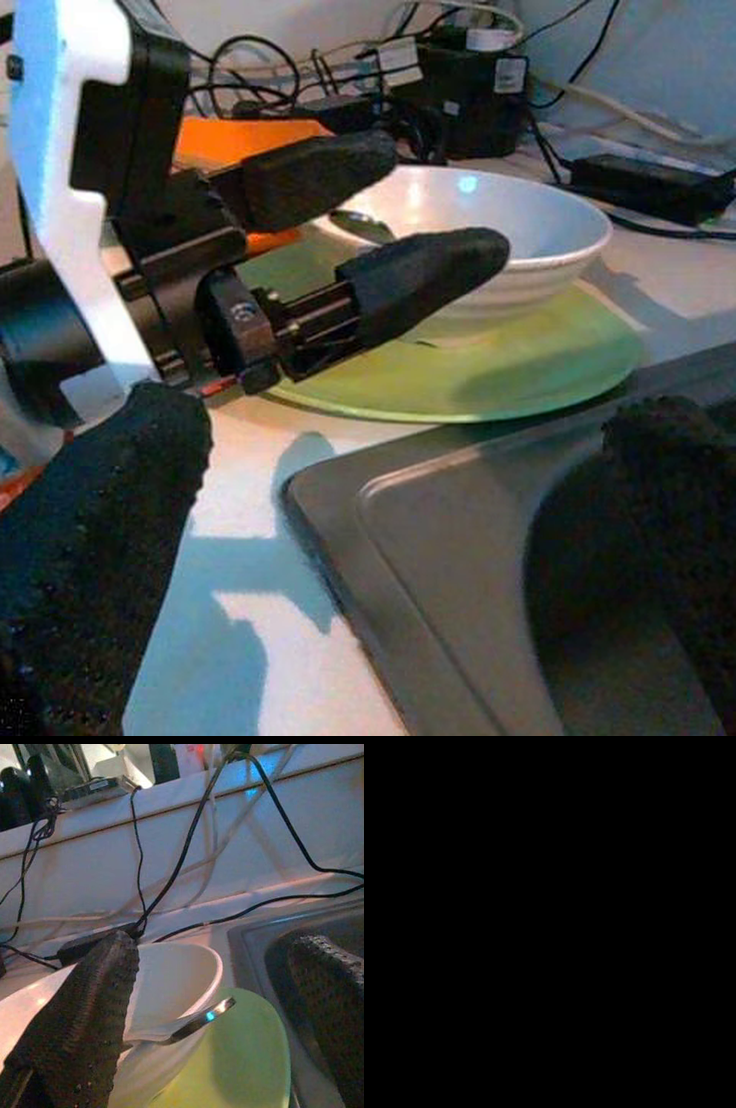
**What's nearer the camera in this picture, point 356,1024 or the metal spoon at pixel 196,1023? Tell me briefly.**
Point 356,1024 is closer.

**For this image, is point 26,845 less than 20 centimetres away from the camera? Write 1 for yes and 0 for no.**
0

**Out of point 169,1063 and point 256,940, which is closer in? Tell me briefly.**
Closer: point 169,1063

**Work out how far point 348,927 is from the camera's viewpoint. (in centimeters) Tell me briefly.**
I'd estimate 41.6 centimetres.

**Could you estimate how far point 232,947 is from the camera? (in centimeters) Tell me briefly.**
40.9 centimetres, roughly.

**Say whether point 208,801 is located less than 80 centimetres from the camera that shot this. Write 1 for yes and 0 for no.**
1

**Straight-line distance, the metal spoon at pixel 196,1023 to point 26,845? (in centimeters) Tell me briefly.**
Straight line: 49.4 centimetres.

